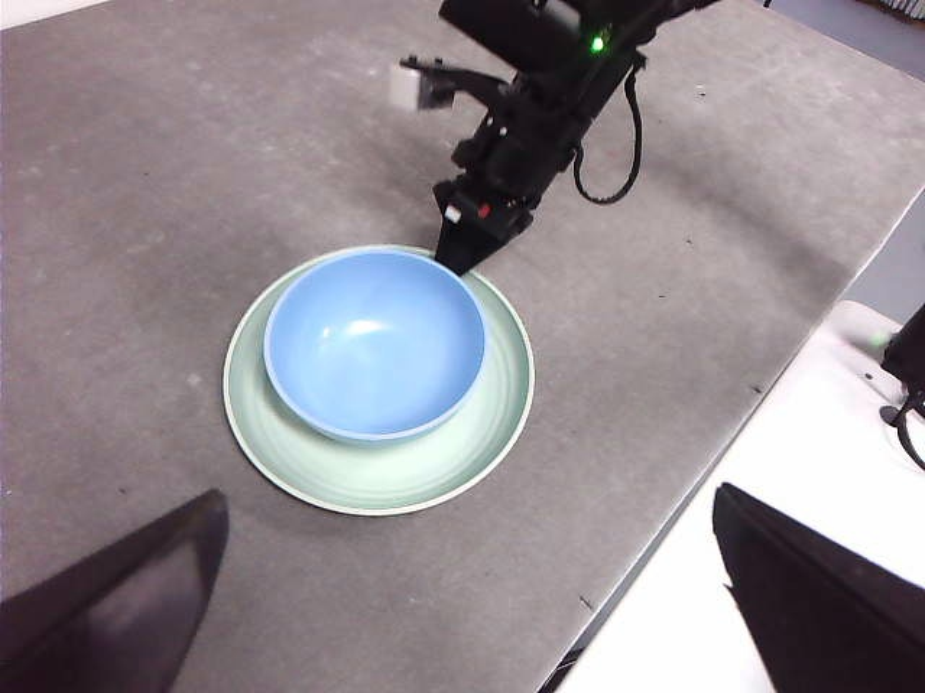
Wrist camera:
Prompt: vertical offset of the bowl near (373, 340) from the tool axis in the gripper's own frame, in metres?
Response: The gripper's vertical error to the bowl near (373, 340), expressed in its own frame, is 0.089 m down.

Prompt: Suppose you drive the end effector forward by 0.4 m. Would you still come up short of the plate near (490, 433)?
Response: no

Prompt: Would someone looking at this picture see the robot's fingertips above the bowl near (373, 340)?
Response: No.

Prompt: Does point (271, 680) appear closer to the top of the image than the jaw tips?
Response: No.

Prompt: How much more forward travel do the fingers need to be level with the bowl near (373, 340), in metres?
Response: 0.339 m ahead.

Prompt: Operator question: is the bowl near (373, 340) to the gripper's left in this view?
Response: yes

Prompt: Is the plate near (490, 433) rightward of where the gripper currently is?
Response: yes

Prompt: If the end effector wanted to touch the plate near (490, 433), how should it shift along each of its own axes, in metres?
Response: Move the gripper 0.011 m to the right, 0.137 m down and 0.286 m forward.

